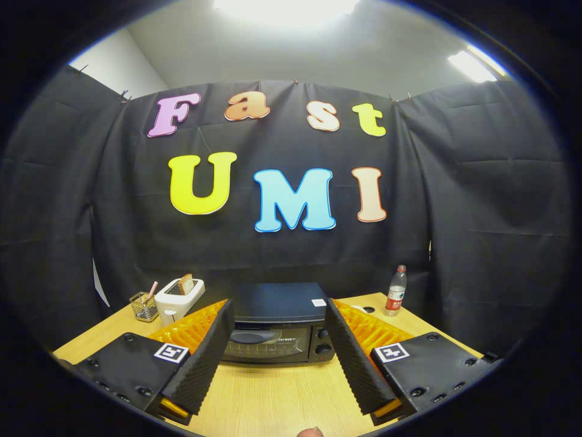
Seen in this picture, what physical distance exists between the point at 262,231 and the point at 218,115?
0.712 m

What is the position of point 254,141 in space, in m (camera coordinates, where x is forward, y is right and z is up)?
(0.831, -0.167, 0.409)

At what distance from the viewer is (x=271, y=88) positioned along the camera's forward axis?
865 millimetres

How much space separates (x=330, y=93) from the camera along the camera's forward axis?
920 millimetres

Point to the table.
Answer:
(267, 400)

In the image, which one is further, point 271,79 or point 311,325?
point 271,79

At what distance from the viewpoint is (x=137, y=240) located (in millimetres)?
711

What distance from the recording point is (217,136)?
80.4 cm

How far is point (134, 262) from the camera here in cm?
70.1

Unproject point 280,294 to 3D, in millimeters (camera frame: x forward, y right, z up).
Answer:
(465, -26, -221)

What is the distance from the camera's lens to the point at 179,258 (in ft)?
2.446

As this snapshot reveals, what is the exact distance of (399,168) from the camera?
906mm

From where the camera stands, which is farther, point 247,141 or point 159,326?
point 247,141

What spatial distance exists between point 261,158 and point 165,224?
0.552 m

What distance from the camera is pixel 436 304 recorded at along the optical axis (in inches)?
24.92

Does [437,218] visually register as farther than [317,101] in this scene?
No

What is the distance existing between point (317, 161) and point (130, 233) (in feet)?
3.269

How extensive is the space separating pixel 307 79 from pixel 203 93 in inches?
26.21

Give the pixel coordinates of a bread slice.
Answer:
(187,283)
